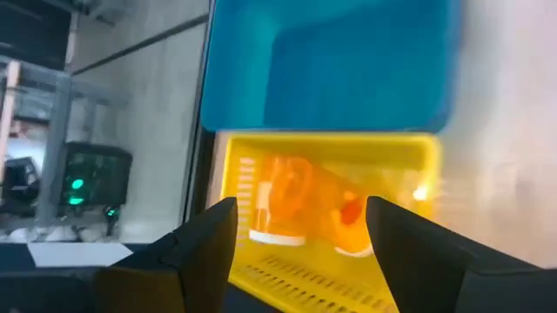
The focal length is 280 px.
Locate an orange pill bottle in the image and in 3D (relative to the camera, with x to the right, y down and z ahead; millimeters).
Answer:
(291, 196), at (8, 27, 206)

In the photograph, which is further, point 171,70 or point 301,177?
point 171,70

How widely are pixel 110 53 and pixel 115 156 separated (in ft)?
4.268

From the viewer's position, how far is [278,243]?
0.202 meters

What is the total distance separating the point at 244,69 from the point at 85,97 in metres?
2.829

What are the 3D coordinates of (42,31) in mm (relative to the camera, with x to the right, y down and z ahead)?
(-2399, -1290, 2808)

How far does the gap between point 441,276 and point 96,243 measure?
0.253 metres

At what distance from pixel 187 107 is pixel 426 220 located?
1954mm

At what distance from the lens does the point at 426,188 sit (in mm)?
128

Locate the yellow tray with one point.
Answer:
(409,161)

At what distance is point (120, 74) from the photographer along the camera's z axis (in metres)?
2.670

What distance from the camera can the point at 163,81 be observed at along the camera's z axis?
2131 mm

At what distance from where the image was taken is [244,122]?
26.7 cm

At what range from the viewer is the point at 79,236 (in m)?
2.391

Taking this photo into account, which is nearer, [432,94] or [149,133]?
[432,94]

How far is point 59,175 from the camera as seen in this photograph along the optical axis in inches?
79.52

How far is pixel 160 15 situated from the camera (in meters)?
2.246

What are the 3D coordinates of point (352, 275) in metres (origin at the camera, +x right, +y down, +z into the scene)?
(0.049, 0.080, 0.194)

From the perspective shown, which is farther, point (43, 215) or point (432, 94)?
point (43, 215)
